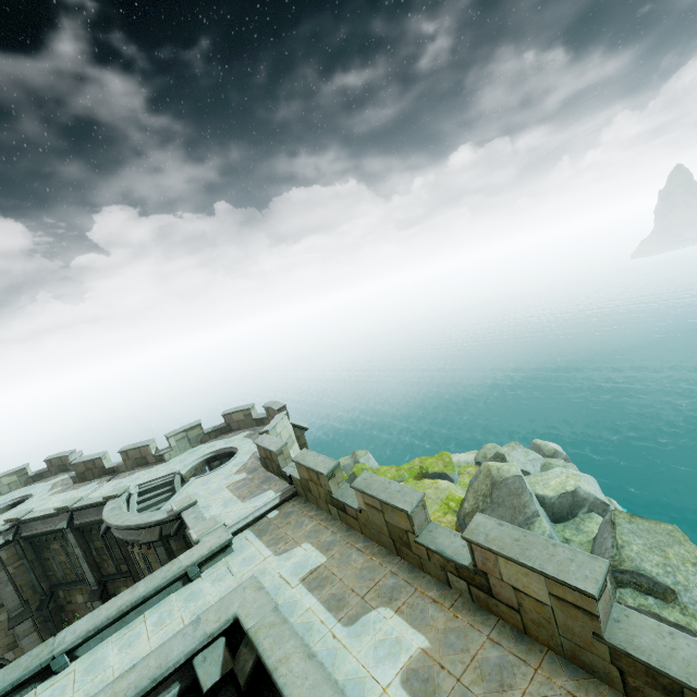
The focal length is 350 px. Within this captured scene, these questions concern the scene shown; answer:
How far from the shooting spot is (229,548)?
1159 cm

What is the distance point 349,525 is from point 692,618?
47.1 ft

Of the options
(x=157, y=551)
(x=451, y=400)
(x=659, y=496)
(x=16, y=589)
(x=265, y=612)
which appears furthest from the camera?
(x=451, y=400)

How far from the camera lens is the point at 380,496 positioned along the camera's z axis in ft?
29.7

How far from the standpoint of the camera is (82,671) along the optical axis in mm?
8742

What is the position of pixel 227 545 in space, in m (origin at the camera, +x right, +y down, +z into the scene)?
(-4.02, 6.50, 11.52)

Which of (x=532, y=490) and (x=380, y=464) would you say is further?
(x=380, y=464)

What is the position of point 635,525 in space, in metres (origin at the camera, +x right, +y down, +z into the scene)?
(13.81, 8.51, 16.77)

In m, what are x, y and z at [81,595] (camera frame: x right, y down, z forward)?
(-15.38, 14.19, 20.05)

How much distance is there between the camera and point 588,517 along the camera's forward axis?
69.2 feet

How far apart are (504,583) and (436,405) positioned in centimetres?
7242

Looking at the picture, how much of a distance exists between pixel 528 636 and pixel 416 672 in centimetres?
220

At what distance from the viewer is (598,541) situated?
693 inches

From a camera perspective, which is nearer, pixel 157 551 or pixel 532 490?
pixel 157 551

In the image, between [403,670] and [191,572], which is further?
[191,572]

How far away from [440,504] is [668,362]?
243 ft

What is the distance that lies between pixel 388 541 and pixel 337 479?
261 centimetres

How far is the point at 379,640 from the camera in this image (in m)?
7.26

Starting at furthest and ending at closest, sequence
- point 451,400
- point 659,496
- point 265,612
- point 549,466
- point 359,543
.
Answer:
point 451,400, point 659,496, point 549,466, point 359,543, point 265,612

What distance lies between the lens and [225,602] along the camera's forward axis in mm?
8750

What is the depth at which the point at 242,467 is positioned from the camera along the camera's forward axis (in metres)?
17.5

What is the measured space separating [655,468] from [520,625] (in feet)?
152

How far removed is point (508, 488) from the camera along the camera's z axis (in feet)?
69.1
